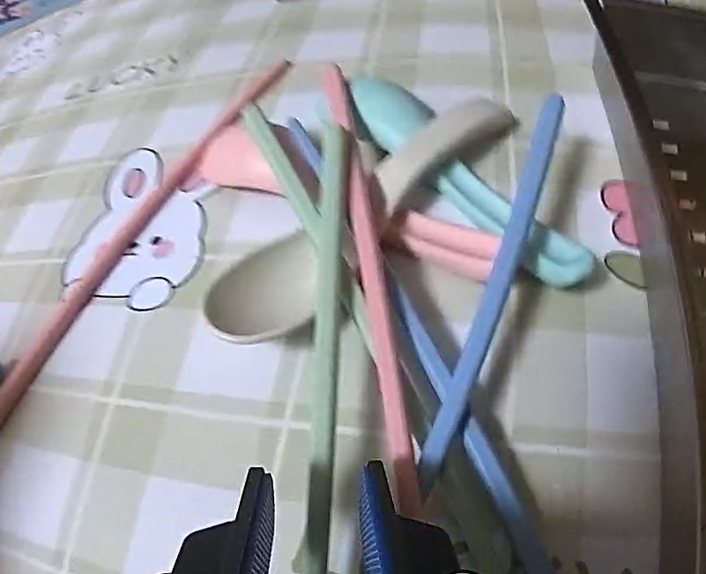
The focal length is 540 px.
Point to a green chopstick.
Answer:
[325, 336]

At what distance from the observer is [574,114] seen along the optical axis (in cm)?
21.8

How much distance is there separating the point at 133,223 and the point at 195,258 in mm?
38

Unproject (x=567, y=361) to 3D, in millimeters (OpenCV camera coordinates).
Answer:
(65, 21, 156)

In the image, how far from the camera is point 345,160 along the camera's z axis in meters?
0.181

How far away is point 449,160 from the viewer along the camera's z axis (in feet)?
0.652

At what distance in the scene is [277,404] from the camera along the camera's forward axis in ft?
0.540

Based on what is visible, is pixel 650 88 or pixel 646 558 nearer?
pixel 646 558

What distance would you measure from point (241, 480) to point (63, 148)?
0.757 feet

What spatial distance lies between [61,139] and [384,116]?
20.1 cm

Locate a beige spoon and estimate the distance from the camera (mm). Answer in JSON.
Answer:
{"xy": [271, 292], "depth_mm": 173}

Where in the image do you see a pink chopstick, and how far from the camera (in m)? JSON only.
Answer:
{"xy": [119, 247], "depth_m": 0.215}

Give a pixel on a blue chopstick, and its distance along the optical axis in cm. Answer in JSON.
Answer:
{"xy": [500, 287], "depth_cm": 14.7}

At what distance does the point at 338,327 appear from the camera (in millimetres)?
150

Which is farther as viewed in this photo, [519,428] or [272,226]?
[272,226]

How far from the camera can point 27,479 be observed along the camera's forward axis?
16.3 centimetres

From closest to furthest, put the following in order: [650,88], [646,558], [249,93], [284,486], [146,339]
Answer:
[646,558]
[284,486]
[146,339]
[650,88]
[249,93]

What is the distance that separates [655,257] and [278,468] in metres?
0.131

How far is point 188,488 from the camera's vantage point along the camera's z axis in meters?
0.153

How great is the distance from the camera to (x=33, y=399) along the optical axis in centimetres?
18.3

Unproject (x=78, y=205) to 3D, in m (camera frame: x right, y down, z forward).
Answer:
(-0.133, -0.043, 0.242)
